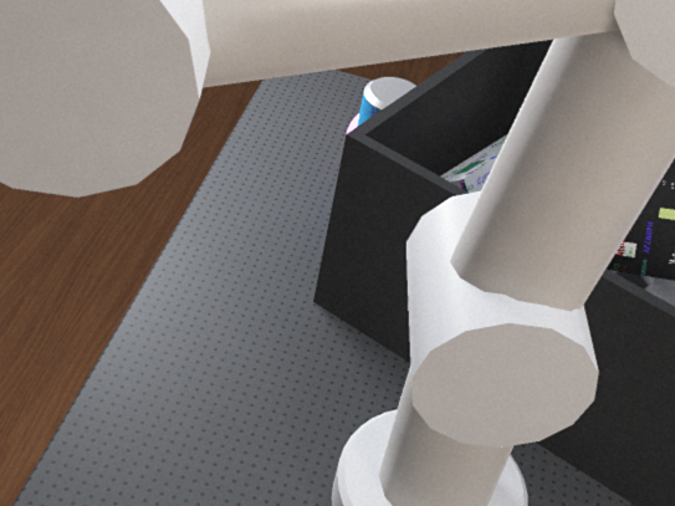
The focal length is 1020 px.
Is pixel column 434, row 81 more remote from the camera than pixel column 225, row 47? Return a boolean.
True
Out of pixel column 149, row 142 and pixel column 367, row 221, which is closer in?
Pixel column 149, row 142
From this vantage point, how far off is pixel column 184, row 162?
Roughly 192.1 cm
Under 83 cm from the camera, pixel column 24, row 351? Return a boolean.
False
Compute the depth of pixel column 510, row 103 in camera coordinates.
Roughly 98.0 cm
